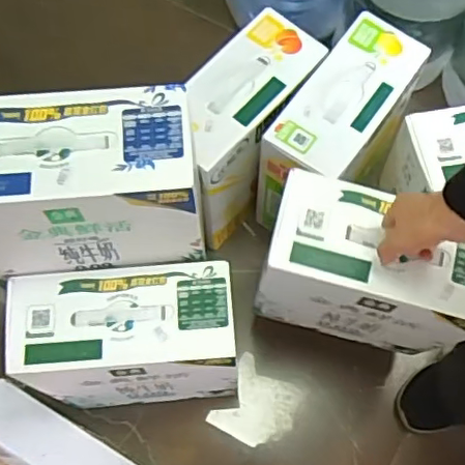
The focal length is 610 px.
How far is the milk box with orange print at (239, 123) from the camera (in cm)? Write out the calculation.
Endpoints: (312, 38), (207, 248)
Physical size ≈ 37.5 cm
Apparent size = √((312 - 207)² + (248 - 38)²) = 235 px
Distance from the camera = focal length × physical size / apparent size = 610 × 37.5 / 235 = 97.3 cm
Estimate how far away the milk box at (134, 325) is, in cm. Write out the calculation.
Endpoints: (4, 347), (234, 328)
Physical size ≈ 32.9 cm
Apparent size = √((234 - 4)² + (347 - 328)²) = 231 px
Distance from the camera = focal length × physical size / apparent size = 610 × 32.9 / 231 = 86.9 cm
